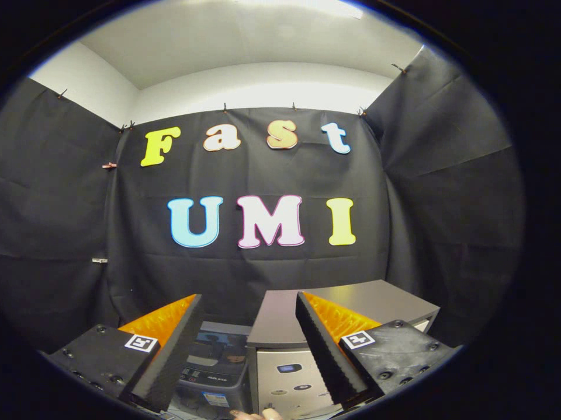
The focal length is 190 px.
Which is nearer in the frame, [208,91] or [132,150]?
[132,150]

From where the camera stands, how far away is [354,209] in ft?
3.49

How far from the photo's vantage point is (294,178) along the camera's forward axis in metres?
1.08

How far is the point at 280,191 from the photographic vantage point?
1.05m

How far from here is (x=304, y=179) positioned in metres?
1.09

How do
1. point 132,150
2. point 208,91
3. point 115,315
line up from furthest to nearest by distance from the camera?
1. point 208,91
2. point 132,150
3. point 115,315

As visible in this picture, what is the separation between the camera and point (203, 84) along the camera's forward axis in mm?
1358

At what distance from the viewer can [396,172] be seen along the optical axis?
3.212ft

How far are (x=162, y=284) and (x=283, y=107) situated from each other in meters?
1.54

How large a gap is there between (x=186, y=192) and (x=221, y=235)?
0.35 metres

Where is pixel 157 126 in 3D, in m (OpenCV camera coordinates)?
(-0.876, -0.741, 1.077)

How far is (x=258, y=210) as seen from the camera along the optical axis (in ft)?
3.31

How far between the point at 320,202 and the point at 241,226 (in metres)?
0.46

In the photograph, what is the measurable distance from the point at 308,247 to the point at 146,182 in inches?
41.77

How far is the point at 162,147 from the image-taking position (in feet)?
3.39

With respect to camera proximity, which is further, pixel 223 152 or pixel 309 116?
pixel 309 116

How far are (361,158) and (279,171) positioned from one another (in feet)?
1.85

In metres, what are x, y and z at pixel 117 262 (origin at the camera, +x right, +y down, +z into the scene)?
(-0.954, 0.358, 0.786)

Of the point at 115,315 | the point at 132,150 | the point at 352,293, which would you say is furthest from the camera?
the point at 132,150

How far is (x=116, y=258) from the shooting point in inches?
31.13

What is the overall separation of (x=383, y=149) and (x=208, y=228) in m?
1.22

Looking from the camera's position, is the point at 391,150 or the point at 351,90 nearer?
the point at 391,150

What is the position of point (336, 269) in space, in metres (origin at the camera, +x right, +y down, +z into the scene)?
(0.321, 0.366, 0.980)
